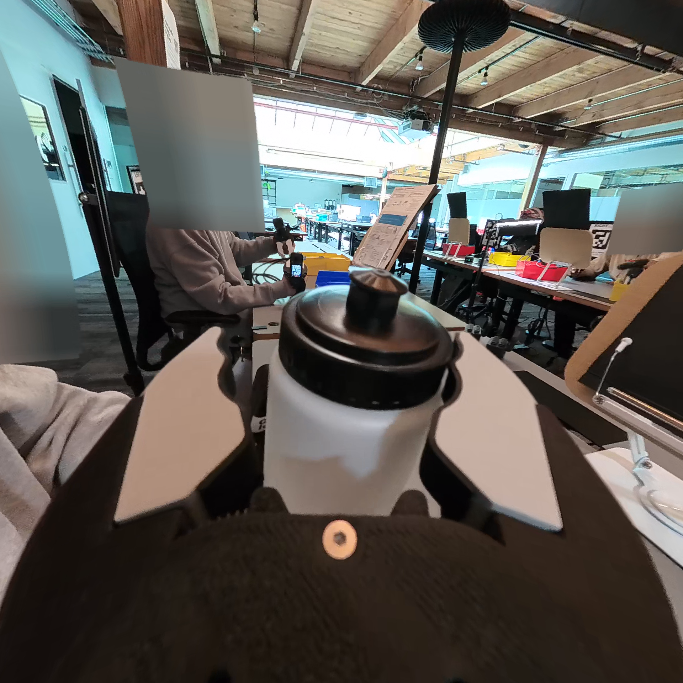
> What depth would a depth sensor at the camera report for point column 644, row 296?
Depth: 0.40 m.
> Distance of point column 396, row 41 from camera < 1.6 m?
nope
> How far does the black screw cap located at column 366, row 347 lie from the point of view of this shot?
Maybe 0.09 m.
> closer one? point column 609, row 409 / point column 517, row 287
That's point column 609, row 409.
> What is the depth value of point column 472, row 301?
Its depth is about 2.45 m.
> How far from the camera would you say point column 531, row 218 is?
Maybe 2.03 m.
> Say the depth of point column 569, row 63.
About 4.14 m from the camera.
